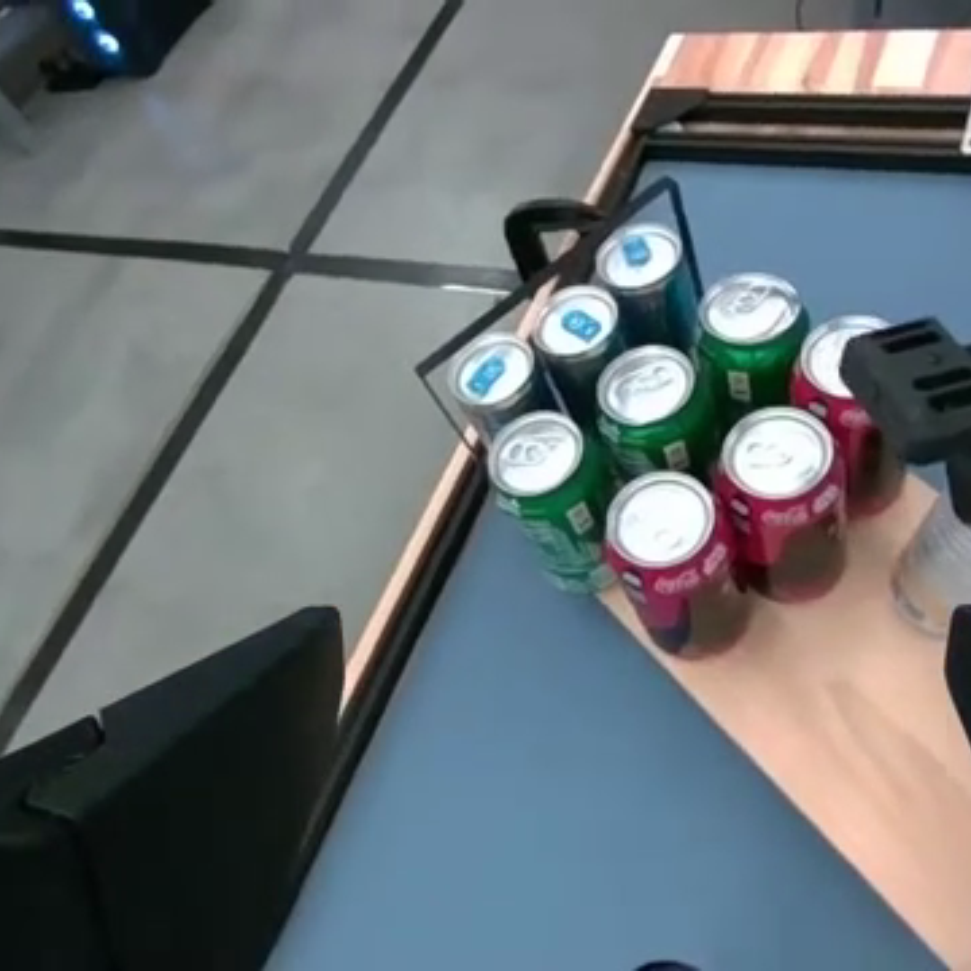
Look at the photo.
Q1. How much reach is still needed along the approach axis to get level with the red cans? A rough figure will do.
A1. Projected onto the approach axis, the distance from the fingertips to the red cans comes to 328 mm.

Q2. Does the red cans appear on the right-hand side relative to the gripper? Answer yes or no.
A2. Yes.

